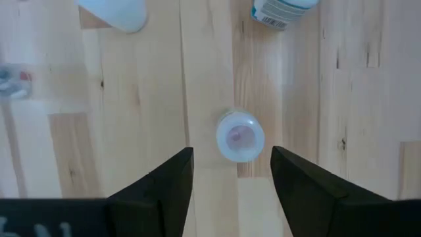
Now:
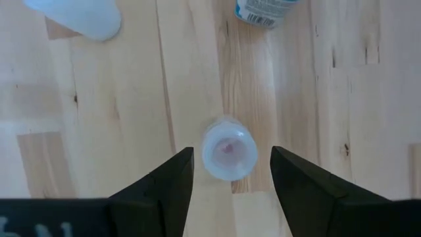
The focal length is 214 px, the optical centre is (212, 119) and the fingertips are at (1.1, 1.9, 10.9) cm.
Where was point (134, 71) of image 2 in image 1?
[156, 63]
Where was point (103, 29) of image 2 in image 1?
[132, 23]
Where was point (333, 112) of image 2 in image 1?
[333, 109]
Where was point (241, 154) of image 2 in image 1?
[251, 140]
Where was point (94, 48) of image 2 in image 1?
[121, 39]
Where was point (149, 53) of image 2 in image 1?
[170, 47]
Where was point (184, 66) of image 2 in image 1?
[201, 60]
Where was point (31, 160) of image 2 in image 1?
[59, 138]
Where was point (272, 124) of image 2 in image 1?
[277, 117]
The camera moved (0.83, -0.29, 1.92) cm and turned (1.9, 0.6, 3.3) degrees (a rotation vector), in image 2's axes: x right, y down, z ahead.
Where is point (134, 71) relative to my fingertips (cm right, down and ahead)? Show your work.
Match in image 1: (156, 63)
Lens distortion: small
Without the rotation = (156, 63) rotated by (-1.9, -0.6, -3.3) degrees = (151, 74)
Shift in x = 151 - 134 = 17 px
Pixels from centre = 151 - 212 = -61 px
Depth = (focal length * move right - pixels from centre * move ahead) / shift = (214 * 0.83 - (-61) * 1.92) / 17 = (177.62 - (-117.12)) / 17 = 294.74 / 17 = 17.3 cm
Right of the camera = (x - centre x) * depth / focal length = (134 - 212) * 17.3 / 214 = -6.3 cm
Down from the camera = (y - centre y) * depth / focal length = (71 - 119) * 17.3 / 214 = -3.9 cm
Offset = (right, down, depth) - fingertips = (-6.3, -3.9, 17.3) - (1.1, 1.9, 10.9) = (-7.4, -5.8, 6.4) cm
Between the fingers? no
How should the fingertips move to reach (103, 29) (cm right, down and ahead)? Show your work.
Match in image 1: (132, 23)
Lens distortion: small
Without the rotation = (132, 23) rotated by (-1.9, -0.6, -3.3) degrees = (125, 36)
Shift in x = 125 - 103 = 22 px
Pixels from centre = 125 - 212 = -87 px
Depth = (focal length * move right - pixels from centre * move ahead) / shift = (214 * 0.83 - (-87) * 1.92) / 22 = (177.62 - (-167.04)) / 22 = 344.66 / 22 = 15.7 cm
Right of the camera = (x - centre x) * depth / focal length = (103 - 212) * 15.7 / 214 = -8.0 cm
Down from the camera = (y - centre y) * depth / focal length = (29 - 119) * 15.7 / 214 = -6.6 cm
Offset = (right, down, depth) - fingertips = (-8.0, -6.6, 15.7) - (1.1, 1.9, 10.9) = (-9.1, -8.5, 4.8) cm
Between the fingers? no
